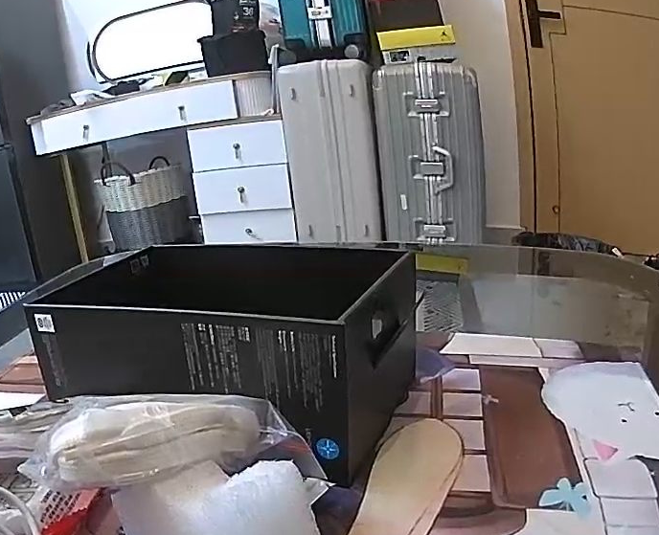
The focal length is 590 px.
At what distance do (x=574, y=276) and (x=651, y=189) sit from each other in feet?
6.828

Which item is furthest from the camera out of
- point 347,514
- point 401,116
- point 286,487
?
point 401,116

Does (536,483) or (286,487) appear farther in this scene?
(536,483)

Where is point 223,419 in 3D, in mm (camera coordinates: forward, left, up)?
(186, 35, -50)

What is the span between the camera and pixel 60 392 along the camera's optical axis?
0.284 meters

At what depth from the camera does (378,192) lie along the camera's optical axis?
2005mm

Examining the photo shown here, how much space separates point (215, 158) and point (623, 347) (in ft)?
6.016

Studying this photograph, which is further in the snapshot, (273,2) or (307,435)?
(273,2)

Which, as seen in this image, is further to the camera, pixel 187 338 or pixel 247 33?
pixel 247 33

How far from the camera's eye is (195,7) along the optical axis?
7.396 ft

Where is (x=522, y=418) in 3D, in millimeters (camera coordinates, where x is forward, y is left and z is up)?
(288, -102, -72)

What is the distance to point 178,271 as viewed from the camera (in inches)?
14.18

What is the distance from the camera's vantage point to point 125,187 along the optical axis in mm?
2097

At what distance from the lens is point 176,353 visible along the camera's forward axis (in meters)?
0.243

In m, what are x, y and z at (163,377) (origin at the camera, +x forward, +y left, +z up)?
(0.249, 0.073, -0.048)

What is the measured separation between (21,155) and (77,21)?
73.5 centimetres

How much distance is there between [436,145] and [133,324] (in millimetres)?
1753

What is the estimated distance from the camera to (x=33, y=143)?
2.201 m

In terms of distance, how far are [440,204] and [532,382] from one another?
1.658 metres

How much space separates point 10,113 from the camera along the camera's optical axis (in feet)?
6.873

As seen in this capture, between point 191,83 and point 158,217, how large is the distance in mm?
535

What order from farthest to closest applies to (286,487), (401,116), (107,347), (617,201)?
(617,201)
(401,116)
(107,347)
(286,487)

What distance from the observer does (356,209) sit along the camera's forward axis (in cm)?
201.8
